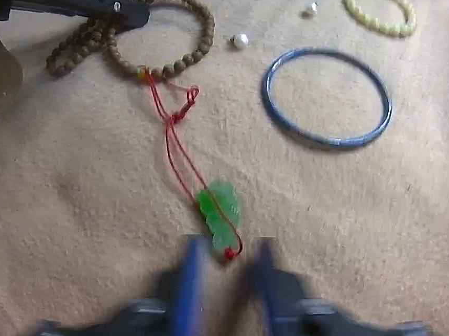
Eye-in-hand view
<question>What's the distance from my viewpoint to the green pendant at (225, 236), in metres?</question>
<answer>0.133 m</answer>
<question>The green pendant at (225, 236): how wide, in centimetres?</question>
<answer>1.5 cm</answer>
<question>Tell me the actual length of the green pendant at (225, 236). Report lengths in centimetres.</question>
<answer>3.1 cm</answer>
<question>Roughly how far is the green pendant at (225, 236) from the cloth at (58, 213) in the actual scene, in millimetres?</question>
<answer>84 mm</answer>
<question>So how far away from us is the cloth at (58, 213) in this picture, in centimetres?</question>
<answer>14.5 cm</answer>
